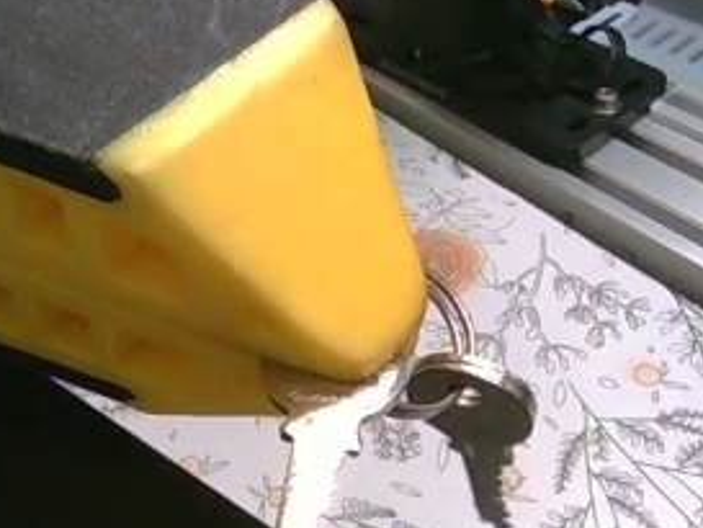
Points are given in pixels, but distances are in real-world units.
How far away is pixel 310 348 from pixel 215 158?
2.3 cm

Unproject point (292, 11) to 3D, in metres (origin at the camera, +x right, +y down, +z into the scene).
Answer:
(-0.007, -0.028, 0.112)

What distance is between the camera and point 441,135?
47.6cm

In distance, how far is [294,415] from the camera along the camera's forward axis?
112 mm

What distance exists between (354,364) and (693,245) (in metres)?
0.32

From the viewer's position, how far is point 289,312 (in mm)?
106

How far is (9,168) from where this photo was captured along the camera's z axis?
0.335 feet

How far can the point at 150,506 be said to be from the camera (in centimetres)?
14.3

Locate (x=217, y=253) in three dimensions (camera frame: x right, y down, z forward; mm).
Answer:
(-14, -1, 102)

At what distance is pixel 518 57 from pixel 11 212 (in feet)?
1.28

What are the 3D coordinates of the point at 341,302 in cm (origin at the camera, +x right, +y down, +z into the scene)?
(-0.1, 0.4, 11.0)

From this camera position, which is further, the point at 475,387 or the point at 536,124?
the point at 536,124

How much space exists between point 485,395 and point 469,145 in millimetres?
352

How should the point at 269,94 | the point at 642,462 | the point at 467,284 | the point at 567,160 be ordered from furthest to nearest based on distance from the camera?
the point at 567,160
the point at 467,284
the point at 642,462
the point at 269,94

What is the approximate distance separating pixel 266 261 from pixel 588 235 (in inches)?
13.36

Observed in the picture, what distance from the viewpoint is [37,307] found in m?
0.12

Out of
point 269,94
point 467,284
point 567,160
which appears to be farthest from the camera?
point 567,160

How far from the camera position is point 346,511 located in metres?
0.34

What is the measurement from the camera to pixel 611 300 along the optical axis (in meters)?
0.39

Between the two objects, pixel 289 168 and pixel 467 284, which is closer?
pixel 289 168

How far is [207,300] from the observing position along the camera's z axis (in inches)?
4.23

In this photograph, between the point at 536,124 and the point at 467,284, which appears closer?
the point at 467,284

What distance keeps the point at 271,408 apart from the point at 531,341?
269 mm
